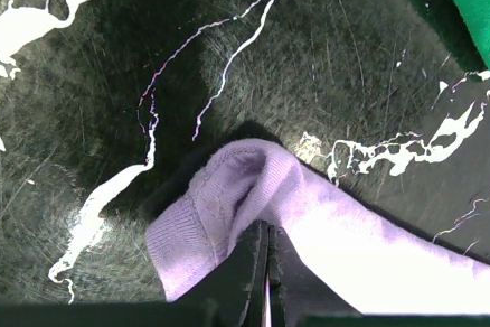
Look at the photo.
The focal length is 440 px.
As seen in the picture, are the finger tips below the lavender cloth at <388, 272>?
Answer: No.
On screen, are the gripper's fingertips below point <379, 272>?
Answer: No.
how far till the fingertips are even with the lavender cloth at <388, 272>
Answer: Still 0.6 centimetres.
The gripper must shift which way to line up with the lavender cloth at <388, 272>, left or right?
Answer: Confirmed: right.
